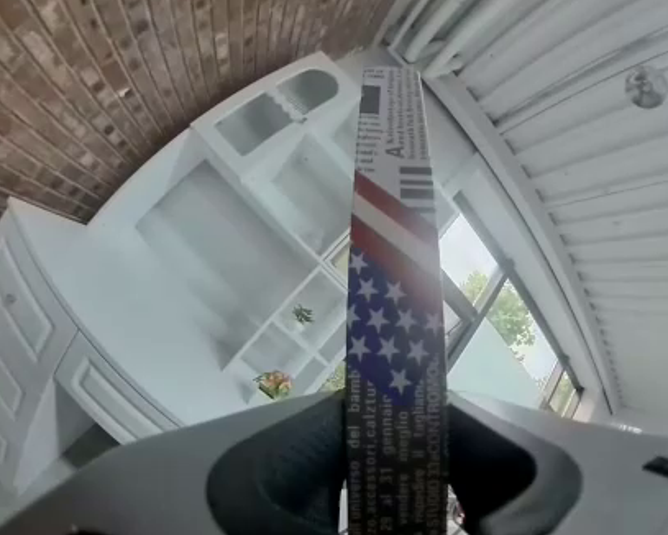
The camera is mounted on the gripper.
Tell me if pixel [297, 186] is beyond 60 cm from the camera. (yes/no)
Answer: Yes.
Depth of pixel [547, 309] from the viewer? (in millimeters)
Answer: ~1956 mm.
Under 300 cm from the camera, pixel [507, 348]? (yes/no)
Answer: Yes.
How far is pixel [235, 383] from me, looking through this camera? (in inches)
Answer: ~35.0 in.
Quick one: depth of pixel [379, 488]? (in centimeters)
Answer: ~7.9 cm.
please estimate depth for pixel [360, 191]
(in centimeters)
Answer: ~11.7 cm.
